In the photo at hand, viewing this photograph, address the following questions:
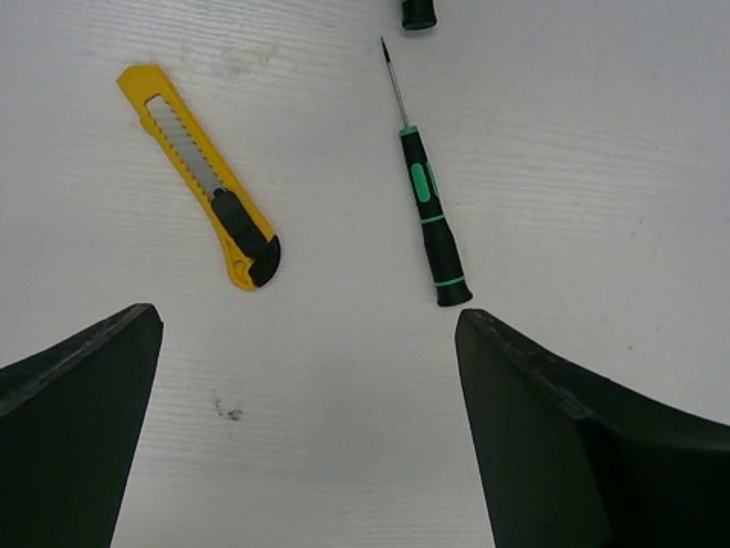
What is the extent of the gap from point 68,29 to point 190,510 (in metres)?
0.265

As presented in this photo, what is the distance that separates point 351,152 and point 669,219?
0.188 metres

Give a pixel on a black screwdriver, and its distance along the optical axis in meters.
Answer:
(426,192), 0.314 meters

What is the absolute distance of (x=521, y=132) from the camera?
1.079ft

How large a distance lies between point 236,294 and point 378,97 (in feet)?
0.424

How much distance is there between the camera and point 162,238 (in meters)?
0.308

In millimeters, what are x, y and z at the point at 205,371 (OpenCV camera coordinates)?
(-87, 53, 323)

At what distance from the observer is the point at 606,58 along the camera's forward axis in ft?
1.081

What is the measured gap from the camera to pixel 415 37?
0.311 meters

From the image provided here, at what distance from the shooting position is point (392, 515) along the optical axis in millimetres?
354

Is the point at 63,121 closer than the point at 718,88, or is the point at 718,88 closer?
the point at 63,121

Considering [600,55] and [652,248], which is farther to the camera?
[652,248]

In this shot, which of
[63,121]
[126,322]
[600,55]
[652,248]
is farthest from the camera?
[652,248]

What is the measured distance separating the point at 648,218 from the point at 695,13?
11.5 cm

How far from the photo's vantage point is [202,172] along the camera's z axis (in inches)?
11.86

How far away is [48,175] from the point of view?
0.293 meters

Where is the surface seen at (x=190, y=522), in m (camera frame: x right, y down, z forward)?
(-0.099, 0.141, 0.336)

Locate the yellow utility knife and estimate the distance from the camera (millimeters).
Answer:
(201, 175), 301 millimeters

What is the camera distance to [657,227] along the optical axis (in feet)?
1.150
